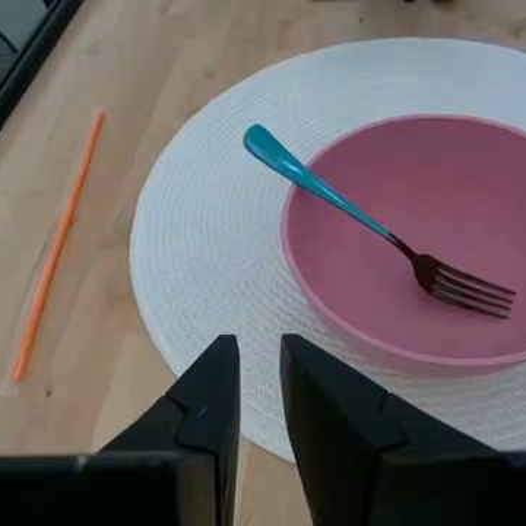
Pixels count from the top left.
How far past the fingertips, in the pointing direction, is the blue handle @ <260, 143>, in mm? about 159 millimeters
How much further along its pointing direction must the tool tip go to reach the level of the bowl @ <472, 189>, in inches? about 7 inches
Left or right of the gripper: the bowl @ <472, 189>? right
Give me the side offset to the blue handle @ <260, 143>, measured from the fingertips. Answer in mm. right by 15 millimeters
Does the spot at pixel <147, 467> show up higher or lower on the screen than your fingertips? lower
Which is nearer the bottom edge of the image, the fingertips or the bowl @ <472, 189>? the fingertips
